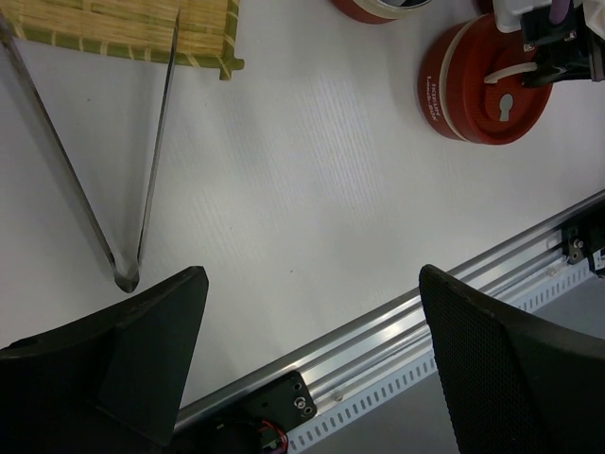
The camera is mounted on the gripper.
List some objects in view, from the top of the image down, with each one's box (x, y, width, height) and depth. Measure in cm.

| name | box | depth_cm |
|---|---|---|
| woven bamboo tray | [0, 0, 244, 79] | 26.9 |
| metal tongs | [0, 9, 181, 284] | 32.3 |
| red container | [418, 14, 134, 131] | 32.6 |

